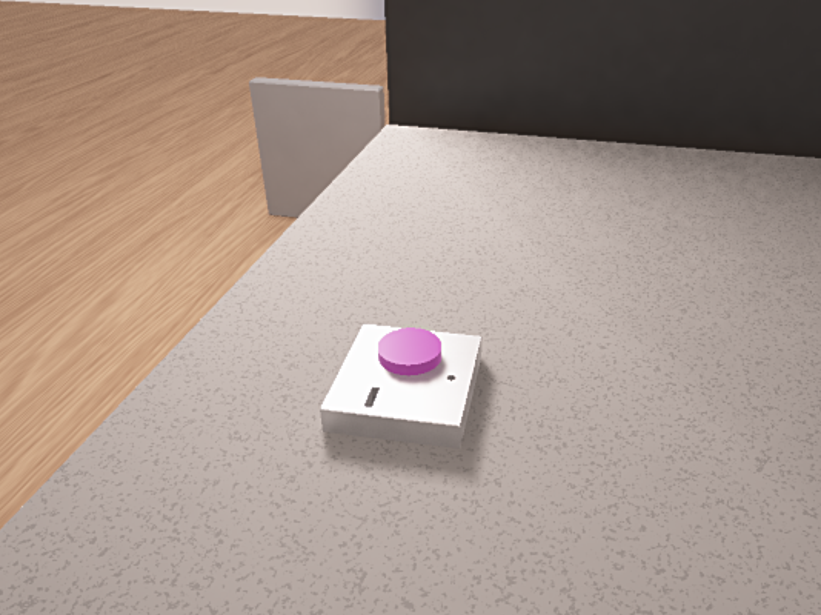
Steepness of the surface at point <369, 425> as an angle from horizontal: 90 degrees
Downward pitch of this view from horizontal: 32 degrees
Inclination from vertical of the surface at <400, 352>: 90 degrees
